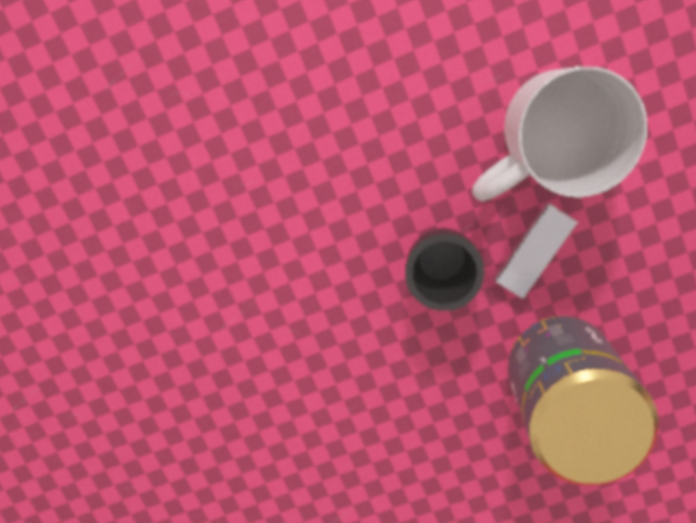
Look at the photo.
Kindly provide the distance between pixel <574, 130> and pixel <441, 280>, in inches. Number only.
5

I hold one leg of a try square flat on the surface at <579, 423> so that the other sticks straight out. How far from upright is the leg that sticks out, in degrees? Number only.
0

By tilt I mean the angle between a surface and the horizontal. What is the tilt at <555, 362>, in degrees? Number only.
90

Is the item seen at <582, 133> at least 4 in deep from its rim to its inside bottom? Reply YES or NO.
NO

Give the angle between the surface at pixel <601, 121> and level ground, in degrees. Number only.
0

